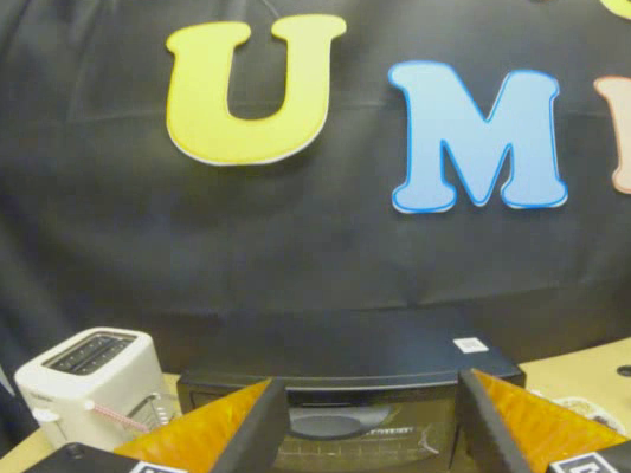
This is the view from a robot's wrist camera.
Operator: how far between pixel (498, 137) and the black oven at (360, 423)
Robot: 0.616 meters
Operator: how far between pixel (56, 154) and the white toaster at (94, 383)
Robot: 0.550 meters
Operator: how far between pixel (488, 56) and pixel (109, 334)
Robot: 0.913 meters
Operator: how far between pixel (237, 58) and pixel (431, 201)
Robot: 0.490 meters
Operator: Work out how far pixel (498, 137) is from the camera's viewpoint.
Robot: 0.643 meters
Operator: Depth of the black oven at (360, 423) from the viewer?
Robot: 0.315 meters
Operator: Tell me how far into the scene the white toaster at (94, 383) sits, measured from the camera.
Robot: 0.366 meters
